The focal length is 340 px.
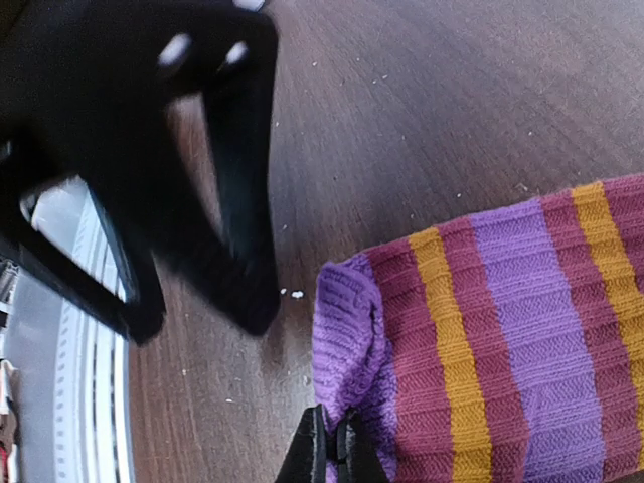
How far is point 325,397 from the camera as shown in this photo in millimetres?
86

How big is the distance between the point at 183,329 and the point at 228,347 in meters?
0.035

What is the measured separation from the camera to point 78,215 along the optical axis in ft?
1.045

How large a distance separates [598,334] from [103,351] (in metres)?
0.255

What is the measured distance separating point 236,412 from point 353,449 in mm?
68

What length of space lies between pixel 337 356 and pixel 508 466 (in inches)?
2.14

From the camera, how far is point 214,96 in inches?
3.06

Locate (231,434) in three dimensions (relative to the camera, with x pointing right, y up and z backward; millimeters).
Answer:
(-37, -76, -115)

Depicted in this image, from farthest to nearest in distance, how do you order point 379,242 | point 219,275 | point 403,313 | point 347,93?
point 347,93
point 379,242
point 403,313
point 219,275

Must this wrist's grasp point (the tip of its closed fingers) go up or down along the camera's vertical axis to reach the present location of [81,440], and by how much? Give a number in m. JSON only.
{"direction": "down", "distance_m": 0.084}

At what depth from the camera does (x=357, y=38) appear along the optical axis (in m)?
0.181

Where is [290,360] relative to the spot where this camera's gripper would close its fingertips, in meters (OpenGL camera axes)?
(-0.015, 0.011, -0.024)

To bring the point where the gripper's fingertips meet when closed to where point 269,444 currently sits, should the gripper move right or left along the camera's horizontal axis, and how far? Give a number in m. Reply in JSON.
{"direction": "left", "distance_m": 0.022}

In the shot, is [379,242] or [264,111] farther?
[379,242]

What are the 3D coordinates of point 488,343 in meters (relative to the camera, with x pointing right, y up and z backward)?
(0.042, -0.027, -0.079)

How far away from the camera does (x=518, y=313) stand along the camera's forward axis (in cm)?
7.9

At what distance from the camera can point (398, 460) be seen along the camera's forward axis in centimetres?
7.6

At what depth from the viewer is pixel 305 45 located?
20.9cm

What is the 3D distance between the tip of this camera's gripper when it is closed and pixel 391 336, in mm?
32

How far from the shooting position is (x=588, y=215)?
7.8 cm

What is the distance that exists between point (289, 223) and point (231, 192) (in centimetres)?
6.2

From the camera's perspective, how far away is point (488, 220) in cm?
9.4

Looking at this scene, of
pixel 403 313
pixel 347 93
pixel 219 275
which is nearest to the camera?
pixel 219 275

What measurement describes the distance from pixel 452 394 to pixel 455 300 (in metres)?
0.026

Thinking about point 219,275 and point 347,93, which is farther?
point 347,93

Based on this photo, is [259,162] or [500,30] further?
[500,30]

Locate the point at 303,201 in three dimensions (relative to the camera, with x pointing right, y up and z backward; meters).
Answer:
(-0.010, 0.016, -0.146)
